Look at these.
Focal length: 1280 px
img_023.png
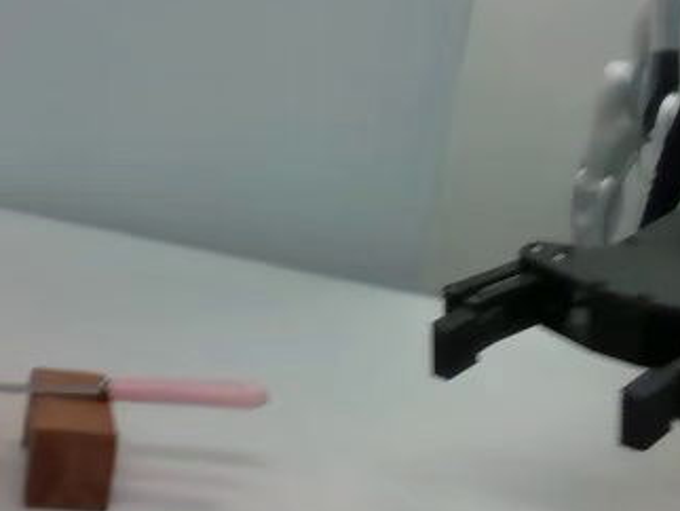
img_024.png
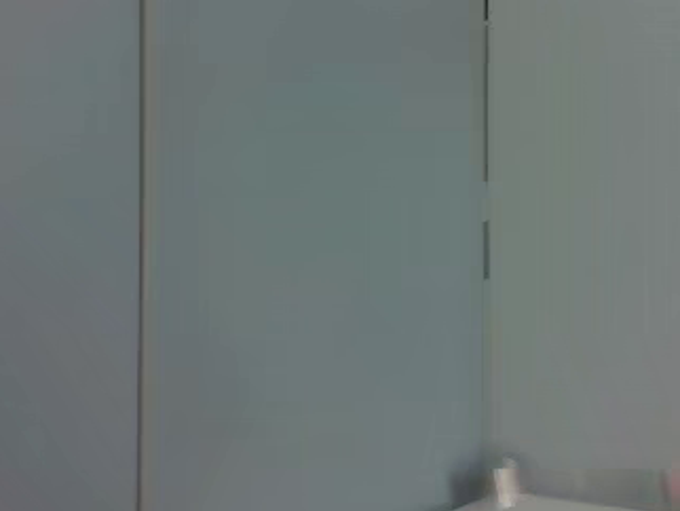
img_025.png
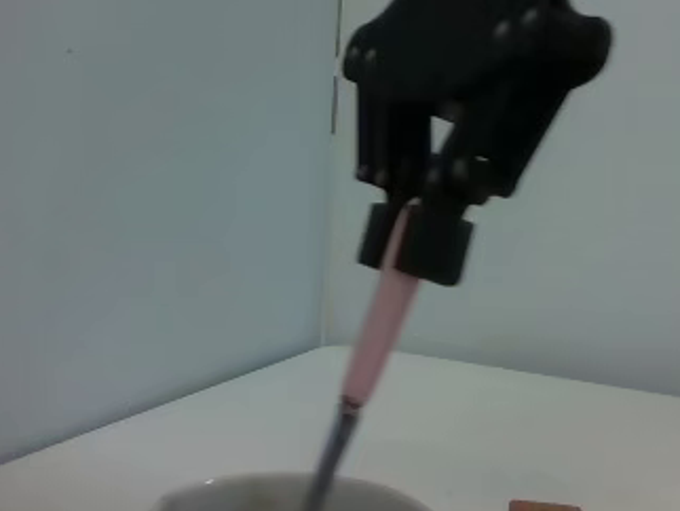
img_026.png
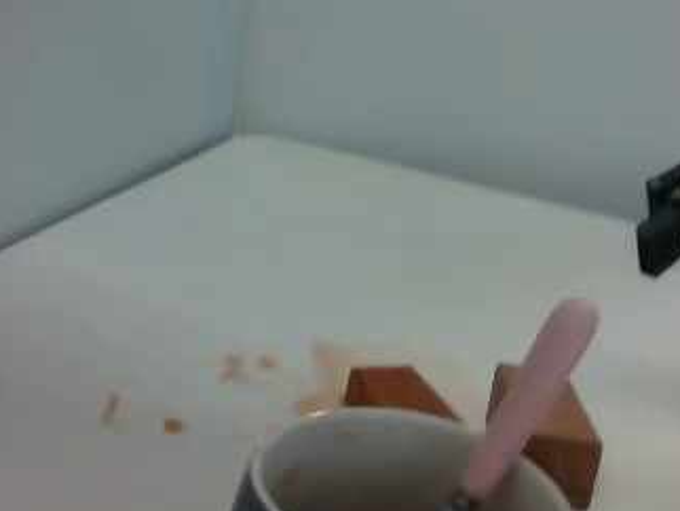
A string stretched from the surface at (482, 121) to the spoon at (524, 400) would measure 23.6 inches.
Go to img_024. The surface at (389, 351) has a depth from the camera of 34.7 inches.
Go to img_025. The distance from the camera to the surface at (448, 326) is 38.4 inches.
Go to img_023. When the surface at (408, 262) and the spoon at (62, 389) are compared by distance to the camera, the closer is the spoon at (62, 389).
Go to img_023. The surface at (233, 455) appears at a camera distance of 20.9 inches.
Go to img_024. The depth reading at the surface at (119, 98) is 25.2 inches.
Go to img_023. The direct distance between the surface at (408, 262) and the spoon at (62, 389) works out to 17.3 inches.
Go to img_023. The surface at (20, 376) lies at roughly 22.5 inches from the camera.
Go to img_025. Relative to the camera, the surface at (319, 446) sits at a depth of 28.4 inches.
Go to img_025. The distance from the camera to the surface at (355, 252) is 39.1 inches.
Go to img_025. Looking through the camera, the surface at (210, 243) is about 32.8 inches away.
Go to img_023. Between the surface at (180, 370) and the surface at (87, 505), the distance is 6.7 inches.
